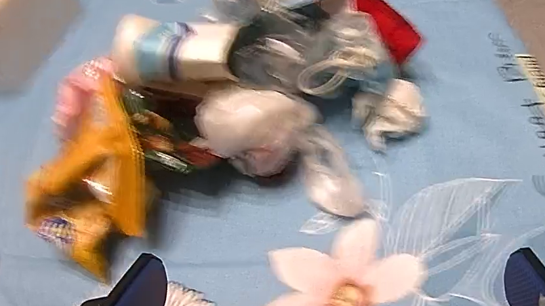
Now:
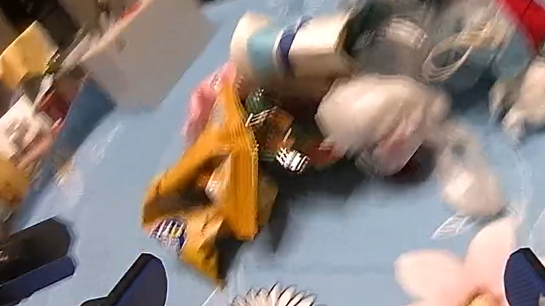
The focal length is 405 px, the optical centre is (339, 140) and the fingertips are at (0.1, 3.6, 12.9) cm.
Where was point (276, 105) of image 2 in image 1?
[153, 104]
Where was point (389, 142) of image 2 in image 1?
[263, 148]
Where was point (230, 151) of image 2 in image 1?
[115, 152]
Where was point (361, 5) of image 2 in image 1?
[244, 16]
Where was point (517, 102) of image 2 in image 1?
[379, 114]
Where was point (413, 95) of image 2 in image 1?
[287, 107]
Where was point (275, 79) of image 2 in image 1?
[159, 82]
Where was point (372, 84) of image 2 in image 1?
[251, 94]
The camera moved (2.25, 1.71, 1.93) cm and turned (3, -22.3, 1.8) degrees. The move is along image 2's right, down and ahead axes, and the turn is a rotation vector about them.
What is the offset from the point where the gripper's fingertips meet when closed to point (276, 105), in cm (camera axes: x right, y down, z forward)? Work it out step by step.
Match in image 1: (153, 104)
Lens distortion: too large to triangulate
Depth by eye: about 25.5 cm
Right of the camera = (x - centre x) * depth / focal length = (276 - 339) * 25.5 / 405 = -4.0 cm
Down from the camera = (y - centre y) * depth / focal length = (105 - 140) * 25.5 / 405 = -2.2 cm
Offset = (right, down, depth) - fingertips = (-4.0, -2.2, 25.5) - (0.1, 3.6, 12.9) = (-4.1, -5.8, 12.6) cm
Would closing now pinch that exact spot? no
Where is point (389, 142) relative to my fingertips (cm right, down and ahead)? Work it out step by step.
Match in image 1: (263, 148)
Lens distortion: small
Corrected for the turn = (263, 148) rotated by (-3, 22.3, -1.8) degrees = (423, 169)
Disparity in x = 423 - 389 = 34 px
Pixels from centre = 423 - 339 = 84 px
Depth = (focal length * move right - pixels from centre * move ahead) / disparity = (405 * 2.25 - 84 * 1.93) / 34 = (911.25 - 162.12) / 34 = 749.13 / 34 = 22.0 cm
Right of the camera = (x - centre x) * depth / focal length = (389 - 339) * 22.0 / 405 = 2.7 cm
Down from the camera = (y - centre y) * depth / focal length = (142 - 140) * 22.0 / 405 = 0.1 cm
Offset = (right, down, depth) - fingertips = (2.7, 0.1, 22.0) - (0.1, 3.6, 12.9) = (2.6, -3.5, 9.1) cm
Would closing now pinch that exact spot? no
